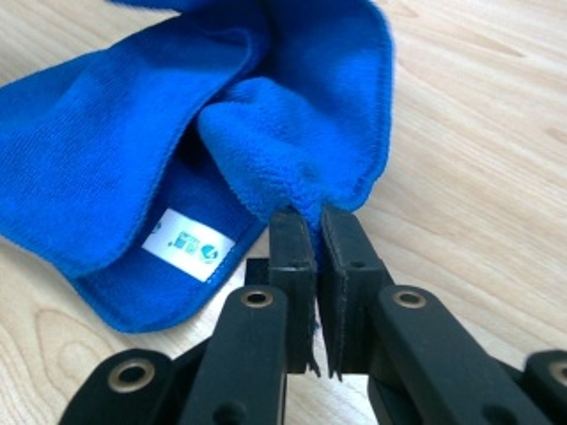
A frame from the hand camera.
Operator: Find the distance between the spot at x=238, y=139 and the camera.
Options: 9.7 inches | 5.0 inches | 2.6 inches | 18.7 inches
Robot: 5.0 inches
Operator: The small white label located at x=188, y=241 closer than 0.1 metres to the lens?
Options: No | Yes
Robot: No
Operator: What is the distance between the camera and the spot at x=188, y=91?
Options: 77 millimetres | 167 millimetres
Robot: 167 millimetres
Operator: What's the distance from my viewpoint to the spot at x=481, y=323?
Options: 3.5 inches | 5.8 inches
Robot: 5.8 inches
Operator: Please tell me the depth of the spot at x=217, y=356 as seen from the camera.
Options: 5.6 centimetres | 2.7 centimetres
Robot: 5.6 centimetres
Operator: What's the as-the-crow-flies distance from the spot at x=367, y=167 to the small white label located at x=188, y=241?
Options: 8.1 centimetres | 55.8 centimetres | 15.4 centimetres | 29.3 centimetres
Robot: 8.1 centimetres
